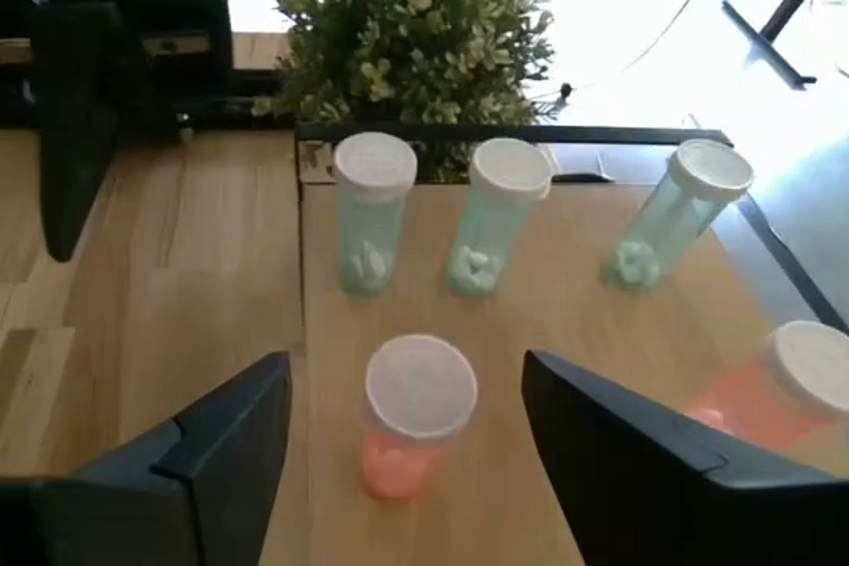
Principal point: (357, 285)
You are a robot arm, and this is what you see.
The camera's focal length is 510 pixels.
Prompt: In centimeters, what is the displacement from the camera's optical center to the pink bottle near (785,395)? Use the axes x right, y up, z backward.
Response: (10.7, -2.8, -12.9)

